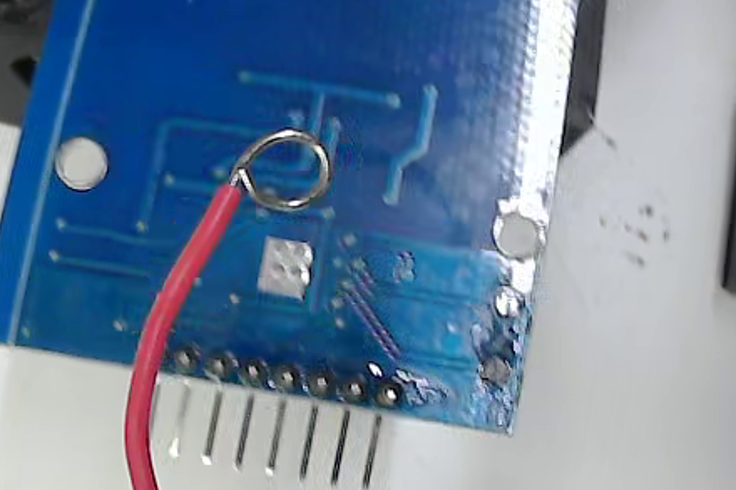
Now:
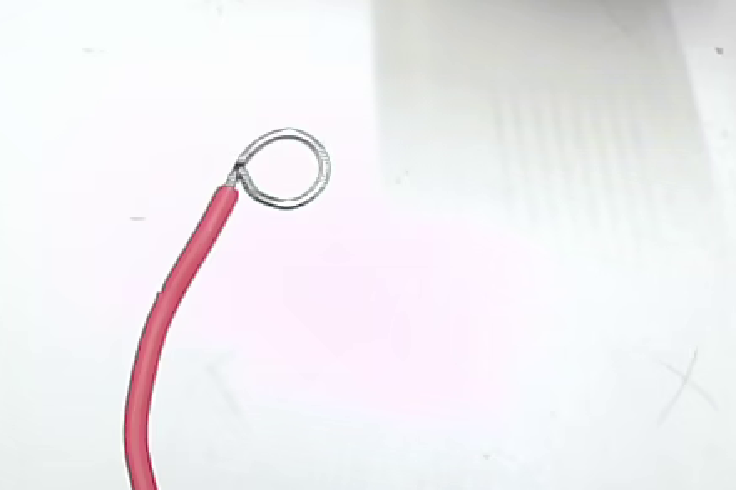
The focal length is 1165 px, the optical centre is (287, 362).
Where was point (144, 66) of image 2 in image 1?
out of view
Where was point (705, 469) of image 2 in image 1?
out of view
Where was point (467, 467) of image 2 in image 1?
out of view
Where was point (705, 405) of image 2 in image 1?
out of view
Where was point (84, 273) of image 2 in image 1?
out of view
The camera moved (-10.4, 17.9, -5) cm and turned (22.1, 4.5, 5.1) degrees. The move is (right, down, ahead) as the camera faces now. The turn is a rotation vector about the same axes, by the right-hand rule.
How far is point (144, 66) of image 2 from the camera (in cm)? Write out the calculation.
Match in image 1: out of view, so can't triangulate
Depth by eye ≈ 29.5 cm
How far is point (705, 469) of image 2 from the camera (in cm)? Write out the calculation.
Match in image 1: out of view, so can't triangulate
Depth by eye ≈ 24.6 cm
